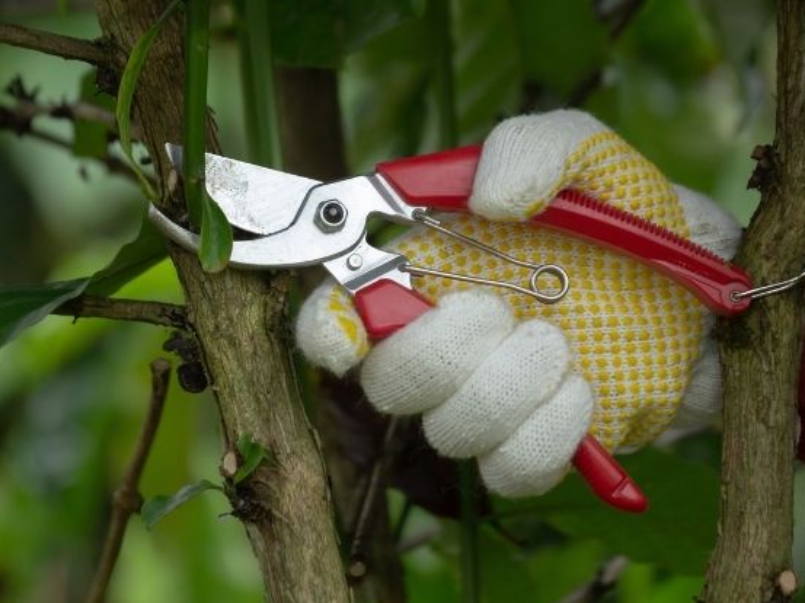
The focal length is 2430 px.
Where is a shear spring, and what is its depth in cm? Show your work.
Location: (502, 257)
Endpoints: (412, 217), (568, 290)
Apparent span = √((568 − 412)² + (290 − 217)²) = 172 px
Real span ≈ 5.8 cm
Depth = focal length × real span ÷ apparent span = 2430 × 5.8 ÷ 172 = 81.9 cm
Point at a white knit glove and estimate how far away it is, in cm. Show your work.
Location: (537, 347)
Endpoints: (385, 412), (716, 207)
Apparent span = √((716 − 385)² + (412 − 207)²) = 389 px
Real span ≈ 12.9 cm
Depth = focal length × real span ÷ apparent span = 2430 × 12.9 ÷ 389 = 80.6 cm
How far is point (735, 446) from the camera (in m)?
0.789
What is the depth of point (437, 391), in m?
0.795
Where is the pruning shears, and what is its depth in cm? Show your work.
Location: (411, 198)
Endpoints: (171, 159), (738, 312)
Apparent span = √((738 − 171)² + (312 − 159)²) = 587 px
Real span ≈ 19.4 cm
Depth = focal length × real span ÷ apparent span = 2430 × 19.4 ÷ 587 = 80.3 cm
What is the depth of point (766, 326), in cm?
79.8
